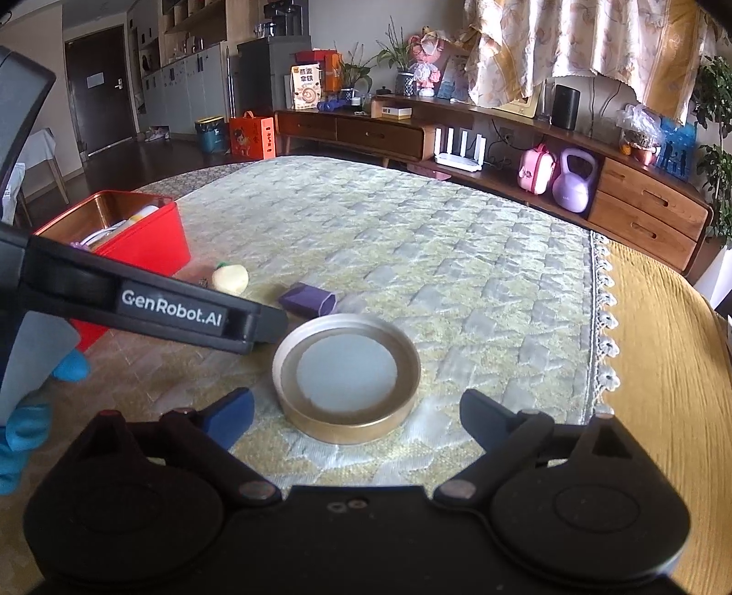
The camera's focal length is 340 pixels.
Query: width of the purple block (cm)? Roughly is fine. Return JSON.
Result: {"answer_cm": 2}
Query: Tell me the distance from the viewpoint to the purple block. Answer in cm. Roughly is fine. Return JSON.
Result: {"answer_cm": 23}
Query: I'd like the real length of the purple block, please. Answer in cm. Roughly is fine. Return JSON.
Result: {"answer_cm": 4}
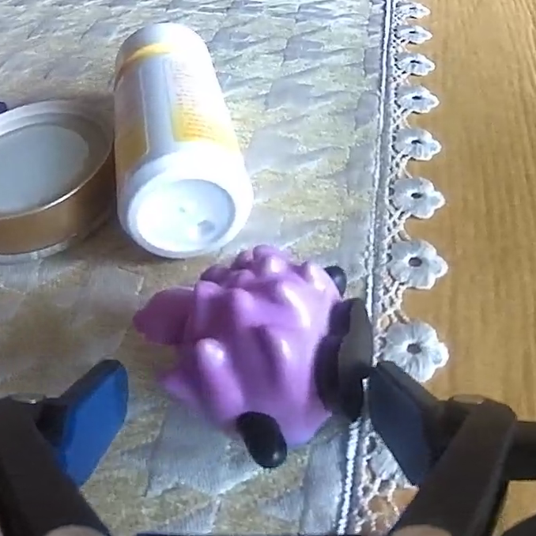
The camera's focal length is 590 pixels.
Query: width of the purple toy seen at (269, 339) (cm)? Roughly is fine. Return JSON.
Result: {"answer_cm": 4}
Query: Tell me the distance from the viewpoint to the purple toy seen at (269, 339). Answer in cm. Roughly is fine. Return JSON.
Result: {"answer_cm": 13}
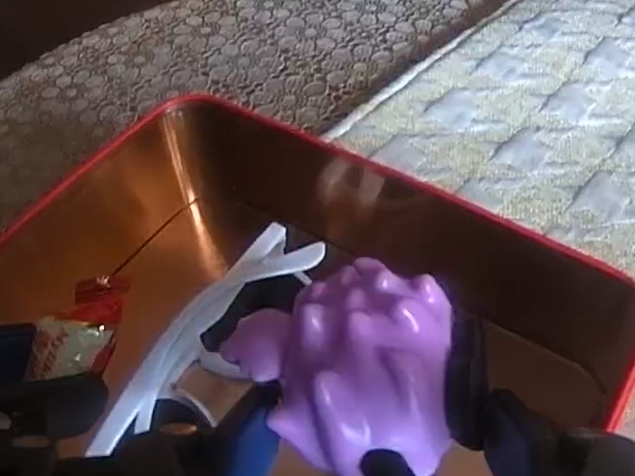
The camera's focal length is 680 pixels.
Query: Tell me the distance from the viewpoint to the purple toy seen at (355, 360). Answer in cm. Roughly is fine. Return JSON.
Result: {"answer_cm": 13}
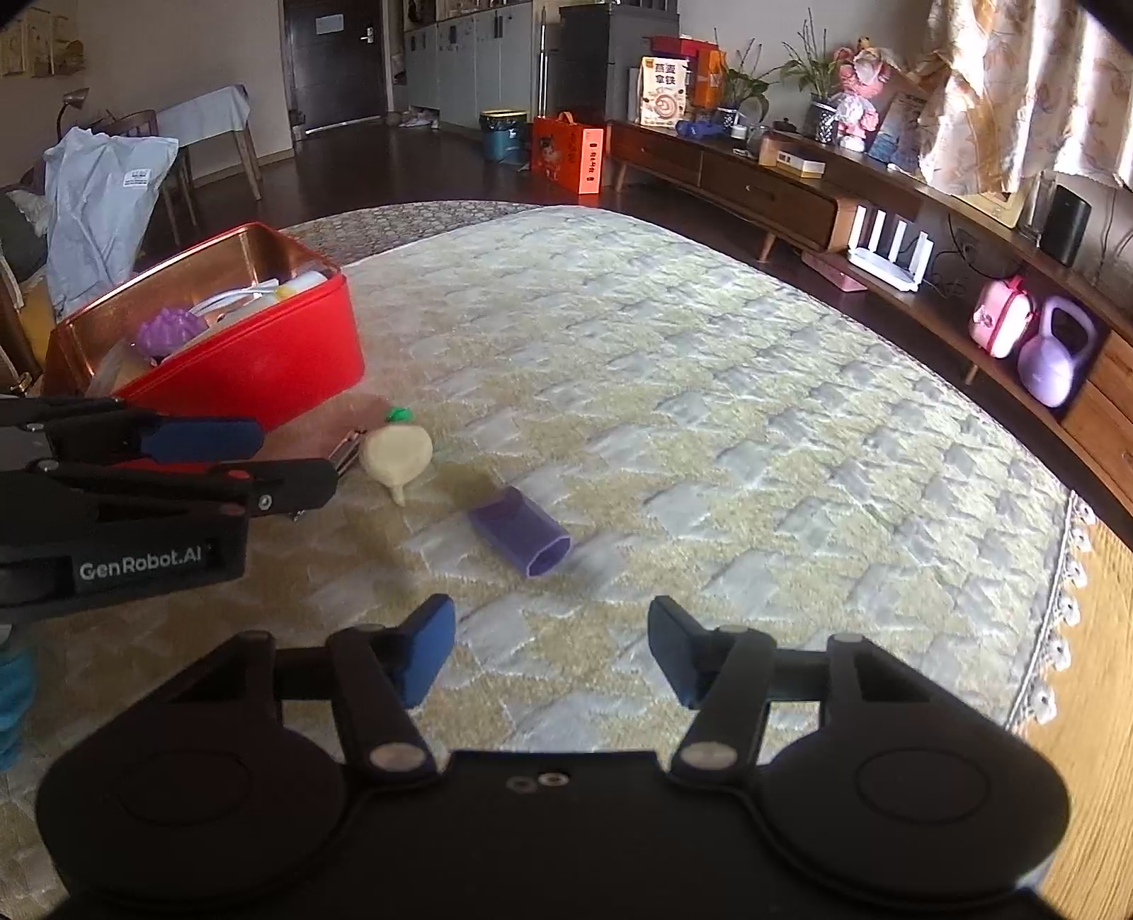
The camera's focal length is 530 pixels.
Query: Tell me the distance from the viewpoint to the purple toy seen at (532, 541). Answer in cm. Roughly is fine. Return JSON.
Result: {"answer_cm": 18}
